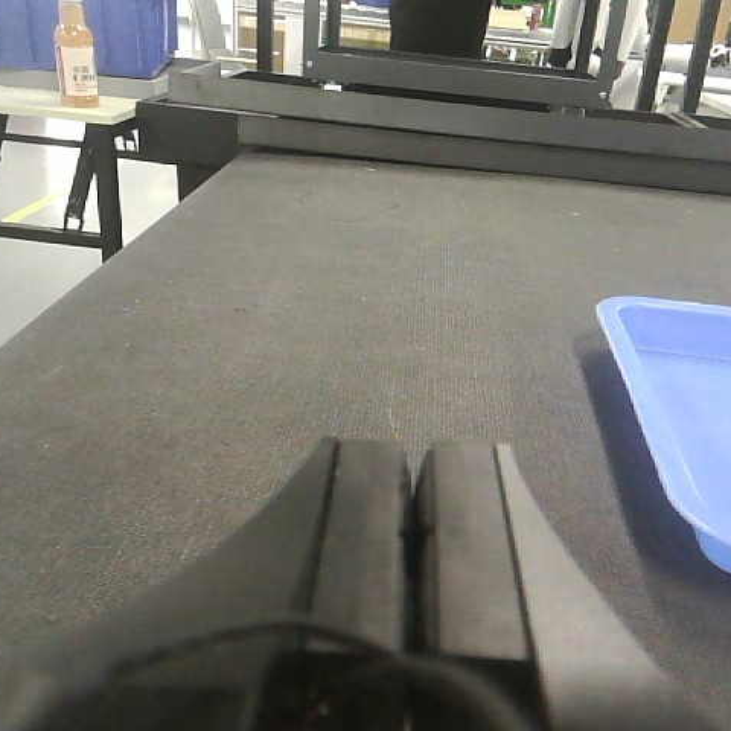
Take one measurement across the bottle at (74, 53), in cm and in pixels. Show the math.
True size ≈ 5.1 cm
Edges: (57, 55), (95, 52)
Apparent size = √((95 - 57)² + (55 - 52)²) = 38 px
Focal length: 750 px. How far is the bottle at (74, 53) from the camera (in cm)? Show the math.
Distance from the camera = focal length × true size / apparent size = 750 × 5.1 / 38 = 100.7 cm
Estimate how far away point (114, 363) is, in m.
0.445
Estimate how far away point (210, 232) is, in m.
0.683
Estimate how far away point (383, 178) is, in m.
0.891
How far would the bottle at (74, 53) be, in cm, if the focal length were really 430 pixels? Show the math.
Distance from the camera = focal length × true size / apparent size = 430 × 5.1 / 38 = 57.7 cm
